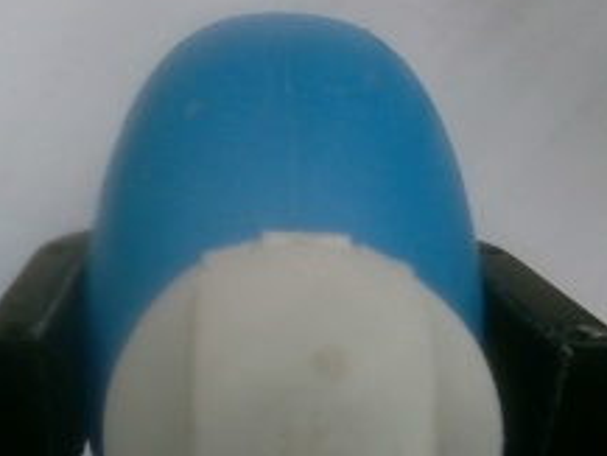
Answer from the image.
* **distance camera to the point at (x=538, y=113):** 403 mm.
* **the point at (x=152, y=236) camera range:** 72 mm.
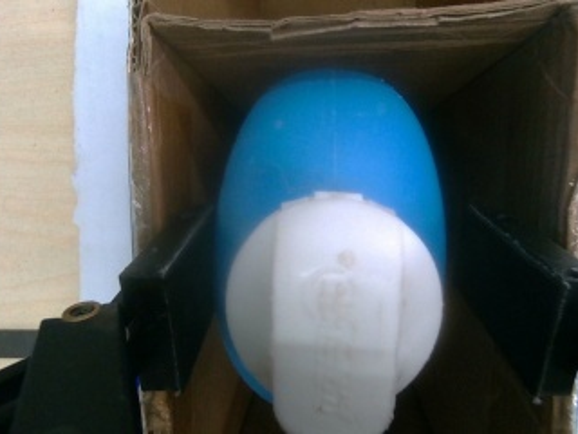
* **distance camera to the point at (x=120, y=230):** 269 mm.
* **the point at (x=492, y=176) camera range:** 103 mm.
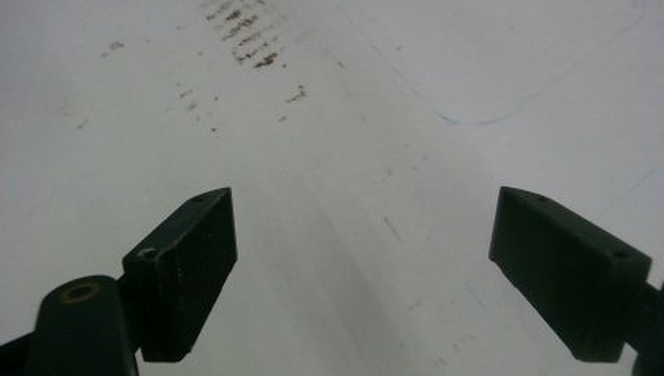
* **distance camera to the point at (x=196, y=292):** 74 mm.
* **the point at (x=240, y=61) camera range:** 216 mm.
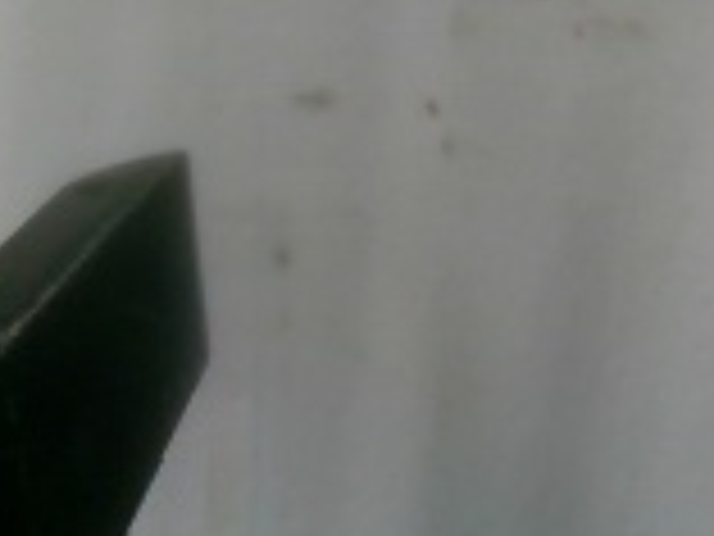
* **distance camera to the point at (x=329, y=501):** 203 mm.
* **the point at (x=466, y=302) camera range:** 193 mm.
